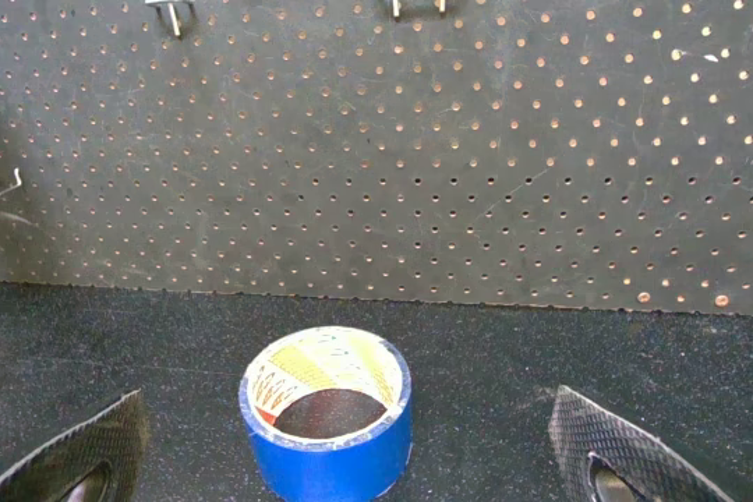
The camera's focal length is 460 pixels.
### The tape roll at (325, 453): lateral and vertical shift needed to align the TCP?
0.5 in left and 4.0 in down to line up with the tape roll at (325, 453).

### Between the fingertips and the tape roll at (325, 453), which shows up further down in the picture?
The tape roll at (325, 453) is further down in the picture.

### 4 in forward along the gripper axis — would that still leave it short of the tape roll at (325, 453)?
No

